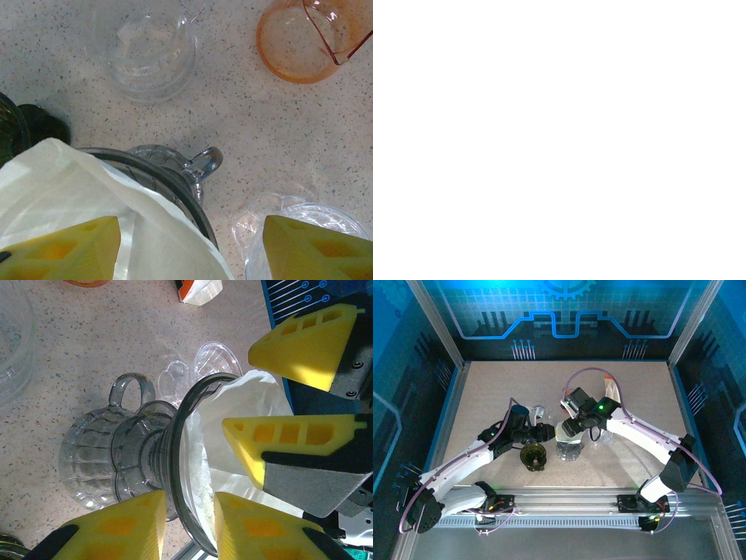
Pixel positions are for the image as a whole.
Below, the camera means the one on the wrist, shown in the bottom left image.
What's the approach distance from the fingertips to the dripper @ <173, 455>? The dripper @ <173, 455>: 11mm.
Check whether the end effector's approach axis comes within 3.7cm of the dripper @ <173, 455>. yes
